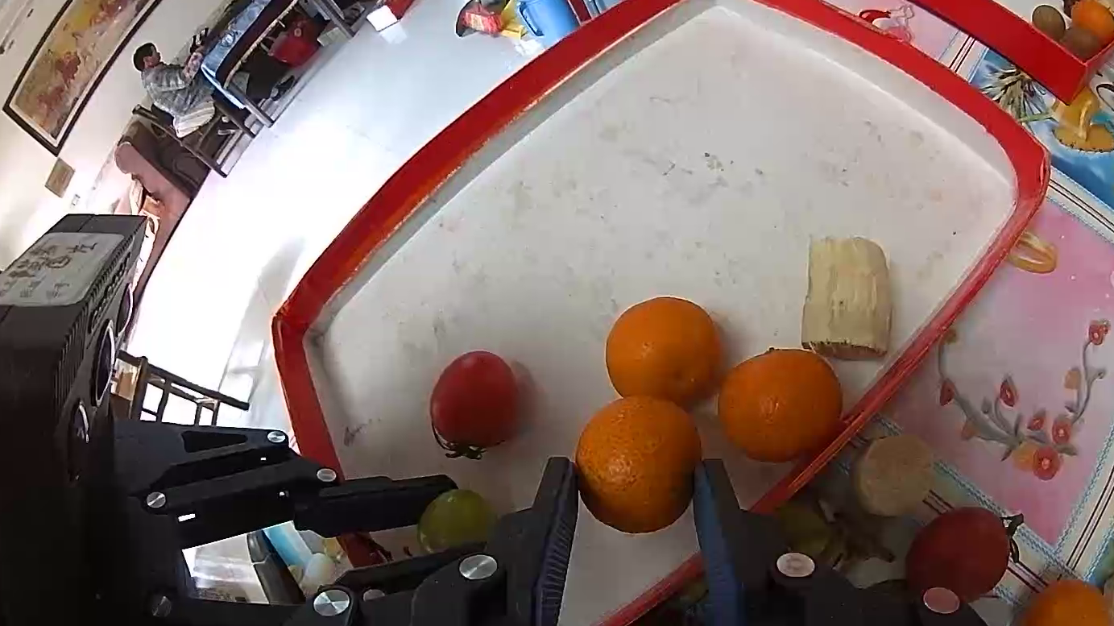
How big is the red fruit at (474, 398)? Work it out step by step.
True span ~ 3.7 cm
Edges: (474, 351), (474, 458)
Span in pixels = 458 - 351 = 107 px
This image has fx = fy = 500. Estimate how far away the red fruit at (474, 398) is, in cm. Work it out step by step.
Distance = focal length * true span / span in pixels = 500 * 3.7 / 107 = 17.3 cm
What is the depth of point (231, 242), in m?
1.992
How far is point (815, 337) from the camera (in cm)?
14.0
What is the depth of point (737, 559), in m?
0.083
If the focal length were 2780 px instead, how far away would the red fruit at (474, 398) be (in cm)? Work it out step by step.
Distance = focal length * true span / span in pixels = 2780 * 3.7 / 107 = 96.1 cm
